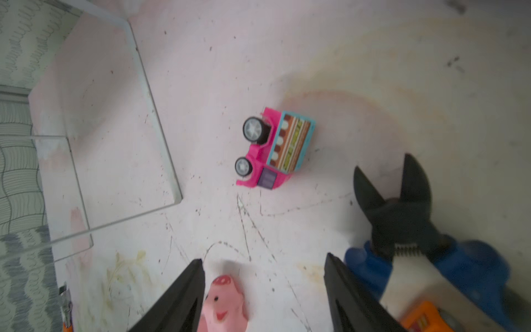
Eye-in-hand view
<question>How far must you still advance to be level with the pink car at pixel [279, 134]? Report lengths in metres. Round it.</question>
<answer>Still 0.03m.</answer>
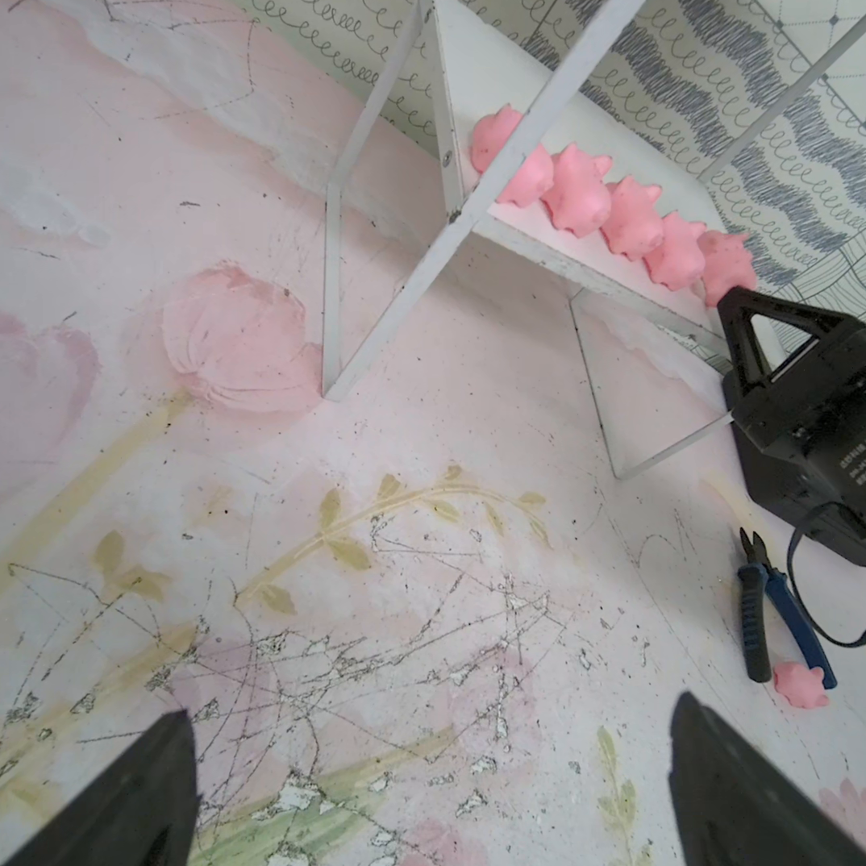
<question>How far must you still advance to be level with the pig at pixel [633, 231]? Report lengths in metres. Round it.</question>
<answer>Still 0.25m.</answer>
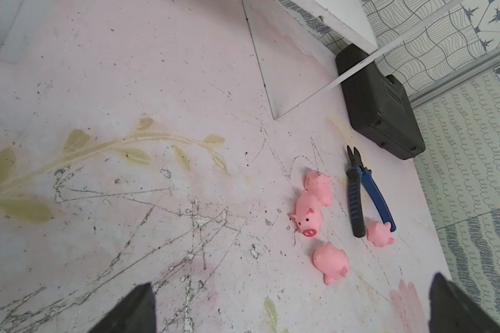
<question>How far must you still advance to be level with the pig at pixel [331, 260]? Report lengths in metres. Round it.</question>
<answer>Still 0.19m.</answer>
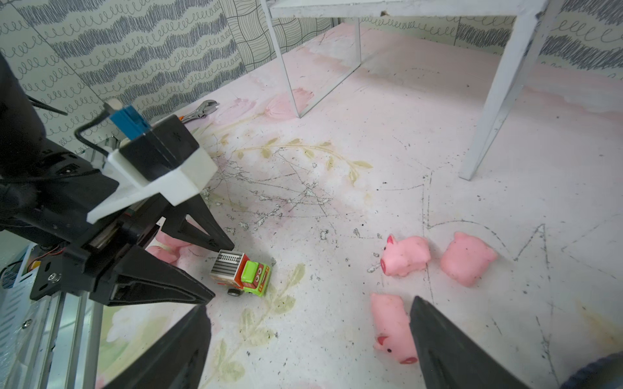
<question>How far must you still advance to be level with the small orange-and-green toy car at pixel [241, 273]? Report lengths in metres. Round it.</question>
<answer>Still 0.10m.</answer>
